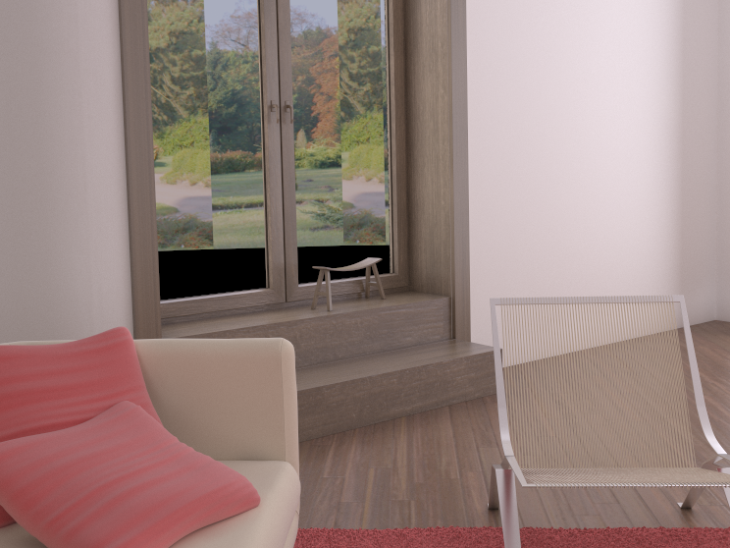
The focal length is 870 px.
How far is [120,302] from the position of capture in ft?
12.5

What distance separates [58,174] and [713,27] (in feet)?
16.3

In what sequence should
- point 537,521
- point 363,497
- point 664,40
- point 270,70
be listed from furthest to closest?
point 664,40, point 270,70, point 363,497, point 537,521

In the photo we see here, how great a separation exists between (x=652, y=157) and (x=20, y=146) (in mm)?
4253

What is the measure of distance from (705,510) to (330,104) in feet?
9.37

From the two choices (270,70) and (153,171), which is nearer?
(153,171)

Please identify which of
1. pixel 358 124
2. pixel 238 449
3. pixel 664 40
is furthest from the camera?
pixel 664 40

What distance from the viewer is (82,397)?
225cm

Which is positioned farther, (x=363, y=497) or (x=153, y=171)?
(x=153, y=171)

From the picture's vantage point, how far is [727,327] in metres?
6.43

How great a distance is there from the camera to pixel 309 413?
4.00 metres

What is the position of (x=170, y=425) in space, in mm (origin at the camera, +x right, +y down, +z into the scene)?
(-553, 430, 2489)

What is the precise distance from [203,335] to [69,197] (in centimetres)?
88

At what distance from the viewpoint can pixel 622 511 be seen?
3.12 metres

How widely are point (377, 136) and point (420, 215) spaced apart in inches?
21.1

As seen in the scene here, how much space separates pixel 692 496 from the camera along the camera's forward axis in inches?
120

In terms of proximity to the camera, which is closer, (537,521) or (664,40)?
(537,521)

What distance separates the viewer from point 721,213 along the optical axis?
21.7ft

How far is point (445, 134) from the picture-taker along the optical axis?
4.93 meters

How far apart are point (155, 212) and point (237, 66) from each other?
105 cm

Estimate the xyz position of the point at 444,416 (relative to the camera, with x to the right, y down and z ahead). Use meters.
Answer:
(0.39, 0.70, 4.33)

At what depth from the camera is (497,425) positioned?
164 inches

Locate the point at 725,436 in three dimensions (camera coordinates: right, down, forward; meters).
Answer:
(1.61, 0.72, 3.92)
